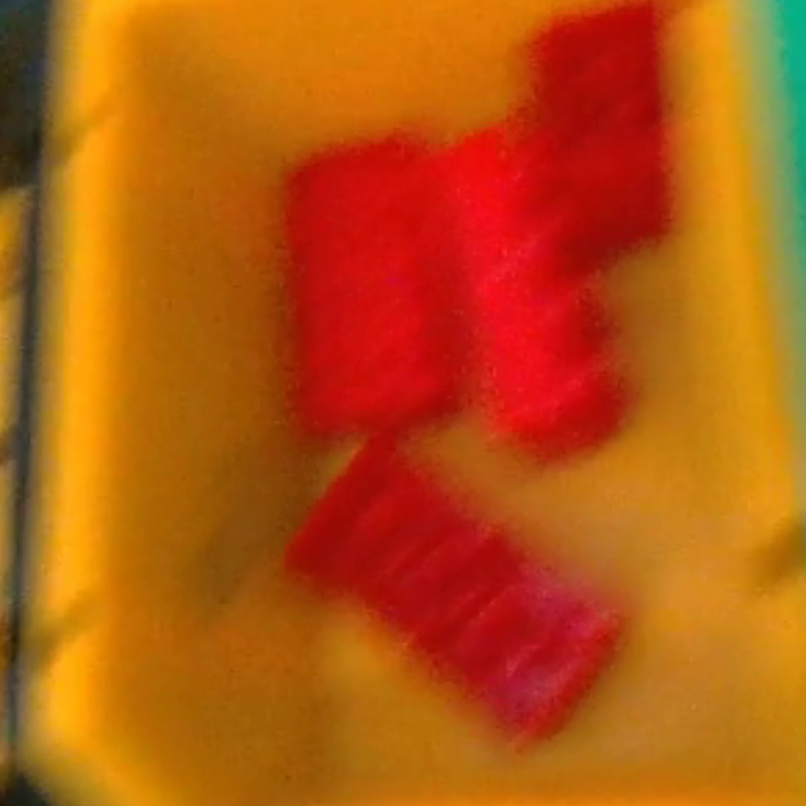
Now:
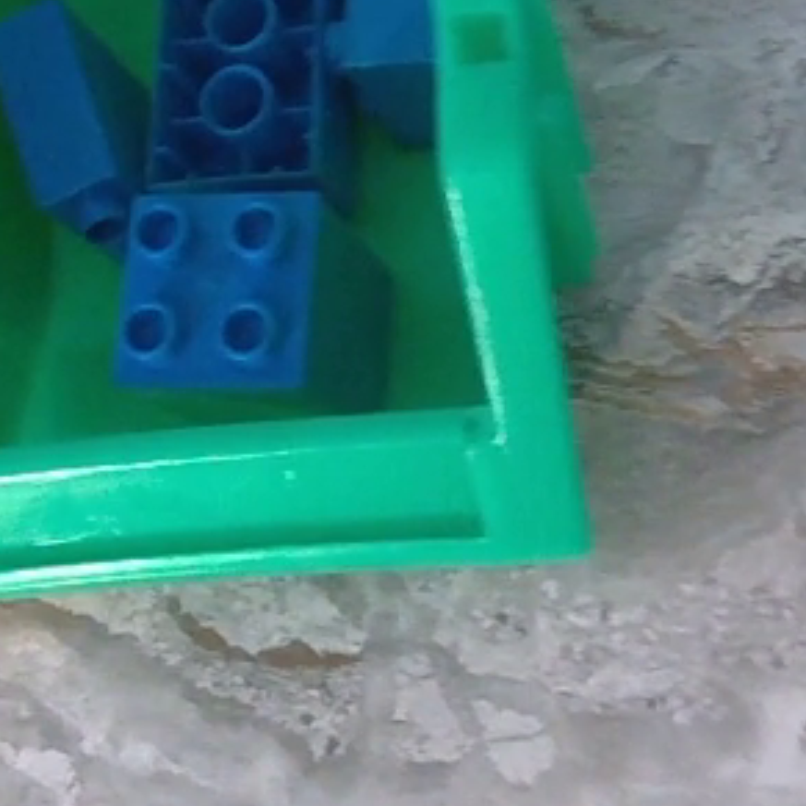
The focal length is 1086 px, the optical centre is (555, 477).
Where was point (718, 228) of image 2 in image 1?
out of view
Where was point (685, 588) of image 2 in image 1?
out of view
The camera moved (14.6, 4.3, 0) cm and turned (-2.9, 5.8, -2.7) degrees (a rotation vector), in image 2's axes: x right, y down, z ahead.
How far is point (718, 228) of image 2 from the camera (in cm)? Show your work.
In image 1: out of view, so can't triangulate
Estimated depth ≈ 19.8 cm
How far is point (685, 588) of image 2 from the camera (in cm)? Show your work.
In image 1: out of view, so can't triangulate
Estimated depth ≈ 18.9 cm
